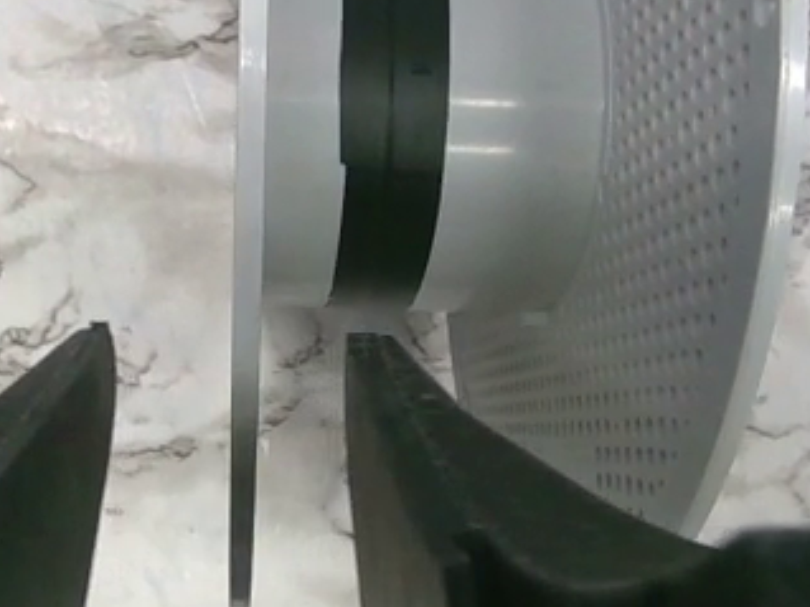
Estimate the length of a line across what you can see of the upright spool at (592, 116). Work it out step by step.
Real size ≈ 6.5 cm
Edge pixels: (239, 108), (795, 121)
Size in the image = √((795 − 239)² + (121 − 108)²) = 556 px
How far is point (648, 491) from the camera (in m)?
0.15
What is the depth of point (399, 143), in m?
0.17
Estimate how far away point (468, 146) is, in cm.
17.4
